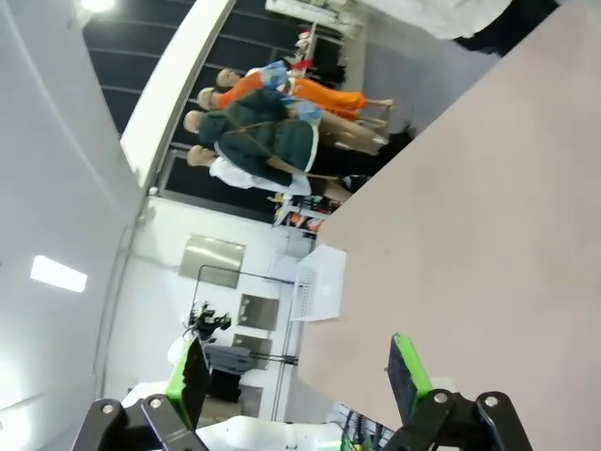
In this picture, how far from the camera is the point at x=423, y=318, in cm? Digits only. 54.8
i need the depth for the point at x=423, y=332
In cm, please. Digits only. 53.6
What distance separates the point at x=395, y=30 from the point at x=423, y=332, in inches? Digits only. 151.6
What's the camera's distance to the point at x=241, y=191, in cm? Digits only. 454.0
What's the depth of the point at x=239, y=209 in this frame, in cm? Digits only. 450.2
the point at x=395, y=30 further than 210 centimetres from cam yes
